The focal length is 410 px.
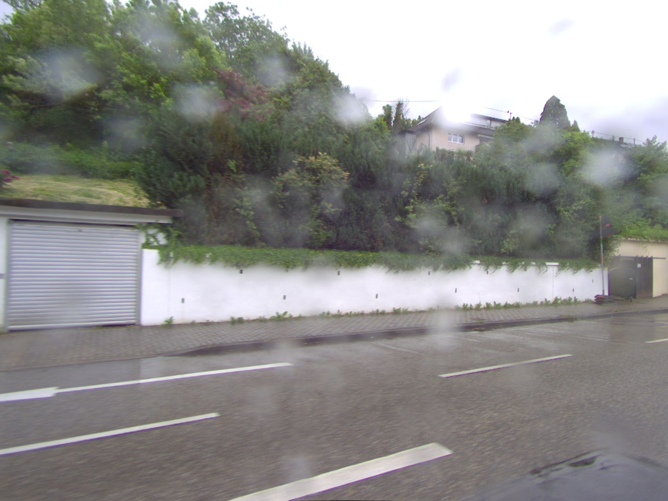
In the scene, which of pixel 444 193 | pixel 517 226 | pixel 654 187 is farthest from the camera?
pixel 654 187

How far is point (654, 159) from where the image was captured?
27076 mm

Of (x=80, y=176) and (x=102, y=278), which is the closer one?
(x=102, y=278)

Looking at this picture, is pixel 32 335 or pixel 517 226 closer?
pixel 32 335

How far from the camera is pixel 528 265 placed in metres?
15.4

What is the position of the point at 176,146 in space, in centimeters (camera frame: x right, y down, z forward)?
(-369, -236, 984)

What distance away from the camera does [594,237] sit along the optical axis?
57.1 ft

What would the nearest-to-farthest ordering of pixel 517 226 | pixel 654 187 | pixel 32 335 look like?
pixel 32 335 < pixel 517 226 < pixel 654 187

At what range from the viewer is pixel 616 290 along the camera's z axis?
17.9 m

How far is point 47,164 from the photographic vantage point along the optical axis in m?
19.3

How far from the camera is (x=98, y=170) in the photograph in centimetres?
1784

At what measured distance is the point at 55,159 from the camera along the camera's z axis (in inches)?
758

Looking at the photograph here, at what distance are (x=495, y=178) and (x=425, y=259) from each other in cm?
443

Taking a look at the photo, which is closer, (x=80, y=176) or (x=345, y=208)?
(x=345, y=208)

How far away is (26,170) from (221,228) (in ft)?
47.6

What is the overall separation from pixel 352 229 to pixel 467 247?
4.78 meters

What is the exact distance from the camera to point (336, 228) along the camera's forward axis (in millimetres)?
11825

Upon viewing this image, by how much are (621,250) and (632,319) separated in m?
13.3

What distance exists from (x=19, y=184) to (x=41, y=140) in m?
9.78

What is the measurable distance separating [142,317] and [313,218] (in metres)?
4.83

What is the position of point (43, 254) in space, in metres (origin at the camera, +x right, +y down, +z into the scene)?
(-5.96, 0.07, 8.70)

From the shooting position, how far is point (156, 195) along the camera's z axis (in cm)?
995

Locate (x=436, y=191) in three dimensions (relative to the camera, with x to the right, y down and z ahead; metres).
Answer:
(3.43, -1.90, 13.65)
